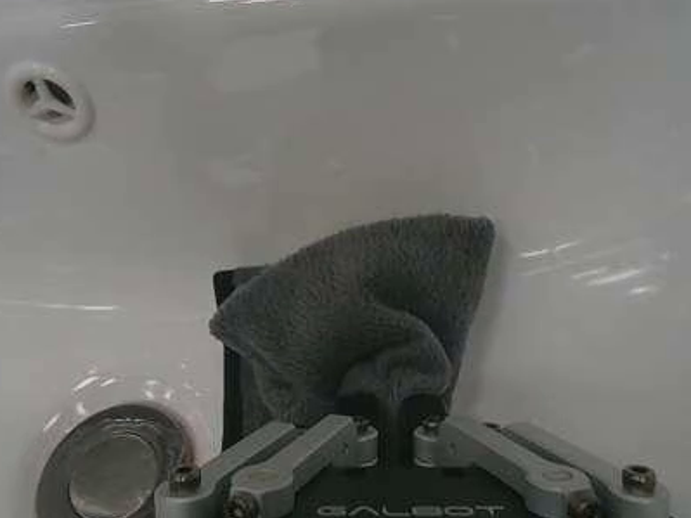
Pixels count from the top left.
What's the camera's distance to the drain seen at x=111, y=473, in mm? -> 248 mm
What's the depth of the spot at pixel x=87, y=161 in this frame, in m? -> 0.218 m
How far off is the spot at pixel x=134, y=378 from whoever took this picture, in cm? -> 26.1 cm
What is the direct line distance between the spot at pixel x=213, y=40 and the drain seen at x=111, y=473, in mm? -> 161 mm
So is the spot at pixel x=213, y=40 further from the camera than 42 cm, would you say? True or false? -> false
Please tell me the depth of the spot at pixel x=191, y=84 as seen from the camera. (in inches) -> 7.6 in
